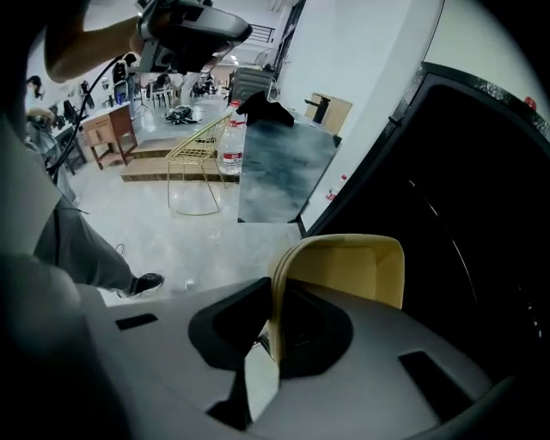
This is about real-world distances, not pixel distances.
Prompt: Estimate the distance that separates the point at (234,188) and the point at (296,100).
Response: 119.9cm

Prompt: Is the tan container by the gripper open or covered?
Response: open

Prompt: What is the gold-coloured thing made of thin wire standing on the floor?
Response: It is a wire-frame chair.

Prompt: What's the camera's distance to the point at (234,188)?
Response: 128.5cm

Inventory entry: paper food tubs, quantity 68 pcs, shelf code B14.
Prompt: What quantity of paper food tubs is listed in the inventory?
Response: 68 pcs

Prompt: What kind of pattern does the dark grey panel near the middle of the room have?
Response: cloudy, mottled grey

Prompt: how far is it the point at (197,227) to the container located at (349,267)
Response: 106.1cm

